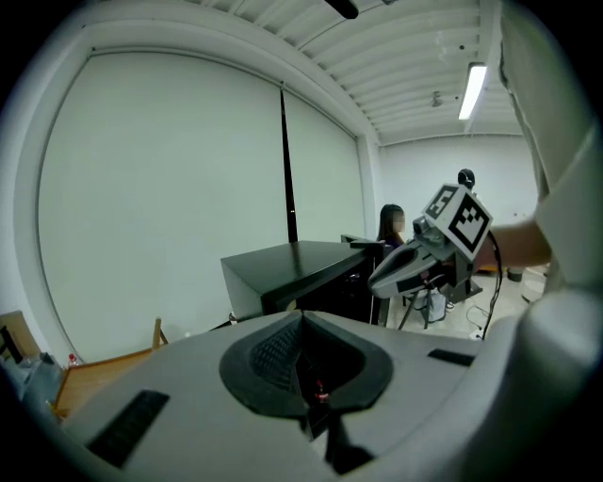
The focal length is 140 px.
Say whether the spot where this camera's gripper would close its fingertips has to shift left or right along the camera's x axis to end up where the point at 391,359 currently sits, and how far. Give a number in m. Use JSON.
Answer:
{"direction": "right", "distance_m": 0.029}

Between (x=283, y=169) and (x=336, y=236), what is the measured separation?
1.063 metres

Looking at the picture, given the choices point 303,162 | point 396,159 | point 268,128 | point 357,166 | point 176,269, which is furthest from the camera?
point 396,159

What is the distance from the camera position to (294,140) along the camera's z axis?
1.233 m

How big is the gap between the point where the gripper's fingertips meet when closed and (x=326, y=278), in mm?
178

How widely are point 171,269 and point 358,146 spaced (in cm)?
314.5

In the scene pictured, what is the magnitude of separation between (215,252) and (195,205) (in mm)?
314

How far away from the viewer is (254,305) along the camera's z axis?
223 mm

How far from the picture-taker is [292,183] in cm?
124.5

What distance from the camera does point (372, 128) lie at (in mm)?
2287

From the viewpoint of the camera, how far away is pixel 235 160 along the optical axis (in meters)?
0.869

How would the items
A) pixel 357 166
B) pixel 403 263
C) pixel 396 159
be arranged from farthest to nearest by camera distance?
pixel 396 159 > pixel 357 166 > pixel 403 263

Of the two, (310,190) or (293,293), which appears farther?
(310,190)

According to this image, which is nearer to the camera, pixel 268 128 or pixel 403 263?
pixel 403 263

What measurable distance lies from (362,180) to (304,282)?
8.902ft

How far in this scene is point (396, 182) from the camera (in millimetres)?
2694

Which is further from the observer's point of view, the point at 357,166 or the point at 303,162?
the point at 357,166

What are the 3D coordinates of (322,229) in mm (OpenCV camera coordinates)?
(244, -133, 1589)

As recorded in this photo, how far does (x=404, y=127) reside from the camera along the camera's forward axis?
6.976 feet

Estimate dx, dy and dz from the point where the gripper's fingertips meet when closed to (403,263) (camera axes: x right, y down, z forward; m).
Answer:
(0.168, -0.015, 0.102)

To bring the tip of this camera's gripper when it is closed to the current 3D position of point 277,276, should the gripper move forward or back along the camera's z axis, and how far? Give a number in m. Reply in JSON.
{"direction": "forward", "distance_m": 0.148}

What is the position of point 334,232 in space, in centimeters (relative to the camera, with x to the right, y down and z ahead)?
(42.9, -10.2, 177.3)

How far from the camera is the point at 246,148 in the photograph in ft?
3.016

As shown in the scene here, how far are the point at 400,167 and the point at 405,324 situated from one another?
3082 millimetres

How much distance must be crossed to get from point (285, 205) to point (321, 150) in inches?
37.20

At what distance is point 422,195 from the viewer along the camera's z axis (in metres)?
2.369

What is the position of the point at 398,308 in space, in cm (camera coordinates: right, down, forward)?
(121.0, 84.3, 147.8)
